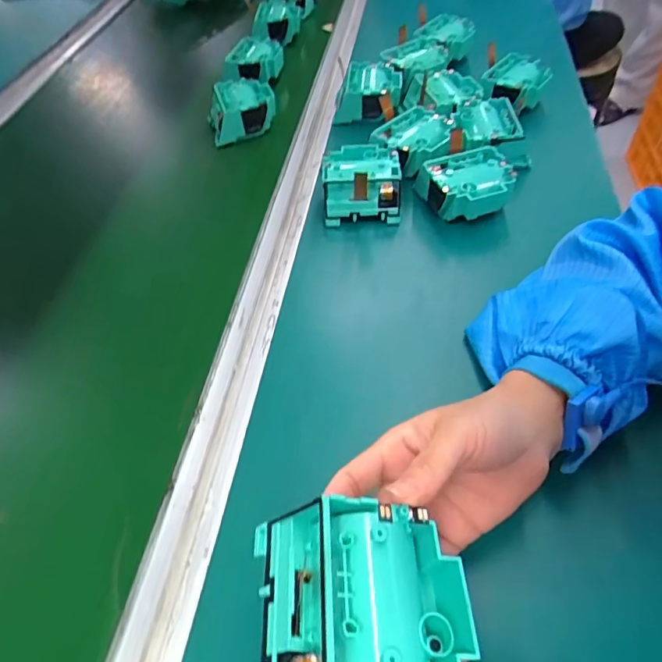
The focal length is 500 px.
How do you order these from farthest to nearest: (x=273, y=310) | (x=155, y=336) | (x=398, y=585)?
(x=155, y=336), (x=273, y=310), (x=398, y=585)

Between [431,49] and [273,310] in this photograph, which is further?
[431,49]

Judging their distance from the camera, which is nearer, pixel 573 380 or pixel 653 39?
pixel 573 380

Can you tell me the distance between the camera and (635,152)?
1687 mm

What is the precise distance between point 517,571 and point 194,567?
0.679 ft

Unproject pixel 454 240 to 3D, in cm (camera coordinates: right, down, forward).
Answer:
(11.8, -8.7, 47.8)

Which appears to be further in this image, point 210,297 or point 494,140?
point 210,297

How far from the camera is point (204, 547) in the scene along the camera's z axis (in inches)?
12.06

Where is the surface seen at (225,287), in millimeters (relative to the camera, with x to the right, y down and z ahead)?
(-262, -107, 1241)

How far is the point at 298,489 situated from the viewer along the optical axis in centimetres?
46.9

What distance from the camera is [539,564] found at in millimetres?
329

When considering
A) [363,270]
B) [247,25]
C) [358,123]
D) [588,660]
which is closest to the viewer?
[588,660]

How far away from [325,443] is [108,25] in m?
0.84

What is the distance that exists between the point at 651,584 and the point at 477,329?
0.19 meters

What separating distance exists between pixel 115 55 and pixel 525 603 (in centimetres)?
103.8

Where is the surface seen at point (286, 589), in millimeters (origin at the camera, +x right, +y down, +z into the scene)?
(-18, 102, 198)

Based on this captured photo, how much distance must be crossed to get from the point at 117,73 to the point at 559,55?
89.8cm

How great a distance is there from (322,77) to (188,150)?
0.47m

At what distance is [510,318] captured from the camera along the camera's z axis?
347 mm

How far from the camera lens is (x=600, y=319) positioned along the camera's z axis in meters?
0.30

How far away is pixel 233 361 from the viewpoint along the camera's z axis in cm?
39.0

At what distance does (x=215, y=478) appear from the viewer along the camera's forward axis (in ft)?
1.10

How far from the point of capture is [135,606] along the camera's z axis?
0.29m
